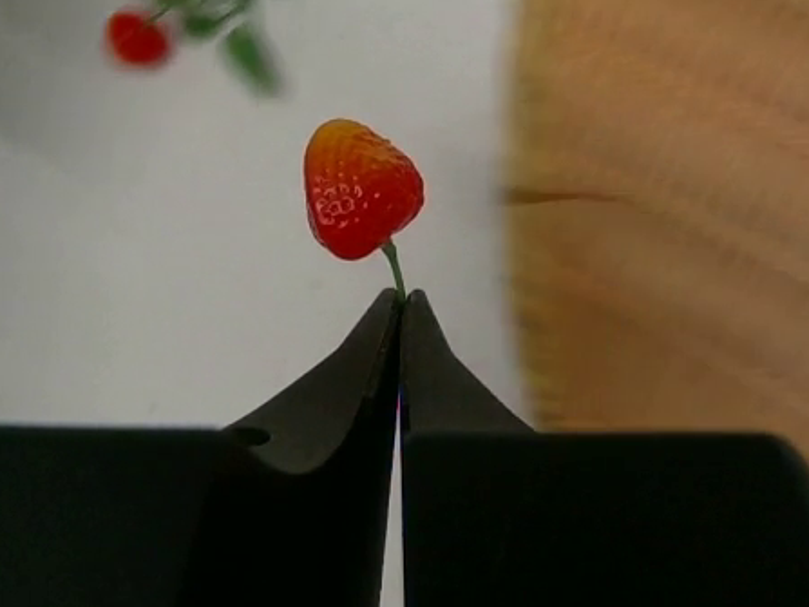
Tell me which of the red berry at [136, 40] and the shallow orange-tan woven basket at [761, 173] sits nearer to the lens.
the shallow orange-tan woven basket

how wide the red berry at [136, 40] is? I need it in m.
It's about 0.031m across.

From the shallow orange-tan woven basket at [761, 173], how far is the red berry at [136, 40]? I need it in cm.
They're about 25.7cm apart.

